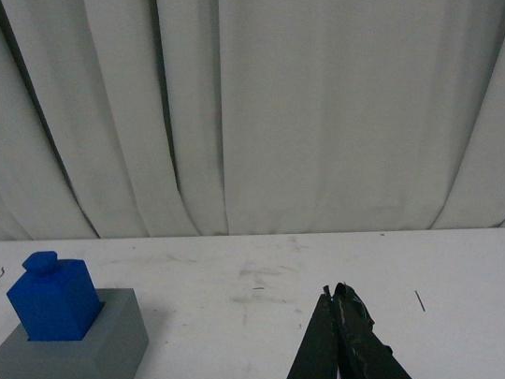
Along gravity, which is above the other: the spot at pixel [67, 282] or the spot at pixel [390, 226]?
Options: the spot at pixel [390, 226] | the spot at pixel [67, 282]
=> the spot at pixel [67, 282]
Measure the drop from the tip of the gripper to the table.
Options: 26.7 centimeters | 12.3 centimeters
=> 26.7 centimeters
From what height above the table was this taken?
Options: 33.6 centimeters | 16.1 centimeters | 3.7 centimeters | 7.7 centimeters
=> 33.6 centimeters
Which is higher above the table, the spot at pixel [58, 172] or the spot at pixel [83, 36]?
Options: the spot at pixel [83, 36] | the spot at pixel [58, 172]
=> the spot at pixel [83, 36]
